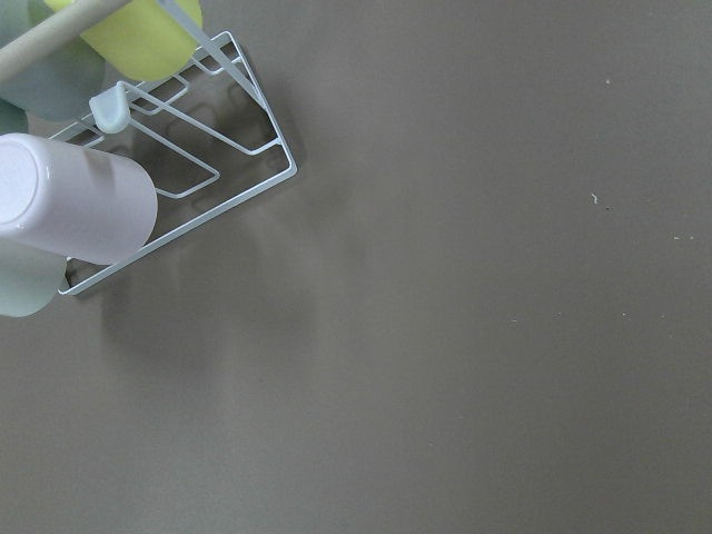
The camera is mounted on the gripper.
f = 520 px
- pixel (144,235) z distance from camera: 34.0 centimetres
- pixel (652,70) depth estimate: 37.4 centimetres
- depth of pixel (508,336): 37.8 centimetres
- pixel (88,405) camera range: 43.7 centimetres
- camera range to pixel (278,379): 40.8 centimetres
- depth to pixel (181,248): 43.3 centimetres
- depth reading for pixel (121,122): 26.8 centimetres
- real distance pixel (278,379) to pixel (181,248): 13.7 centimetres
